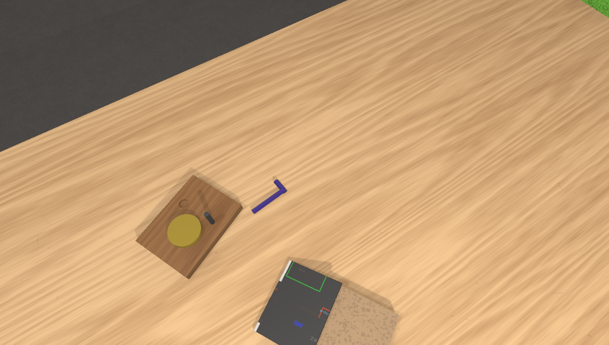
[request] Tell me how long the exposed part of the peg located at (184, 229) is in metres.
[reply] Around 0.007 metres.
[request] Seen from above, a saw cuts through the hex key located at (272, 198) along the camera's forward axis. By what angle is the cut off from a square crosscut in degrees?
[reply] Around 39 deg.
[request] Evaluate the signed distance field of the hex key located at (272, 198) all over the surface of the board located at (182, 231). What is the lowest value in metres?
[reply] Around 0.013 metres.
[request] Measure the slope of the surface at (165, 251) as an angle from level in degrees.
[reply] Around 0 deg.
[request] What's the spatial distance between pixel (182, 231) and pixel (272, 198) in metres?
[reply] Around 0.123 metres.
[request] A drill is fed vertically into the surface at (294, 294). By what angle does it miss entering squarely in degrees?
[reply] Around 15 deg.
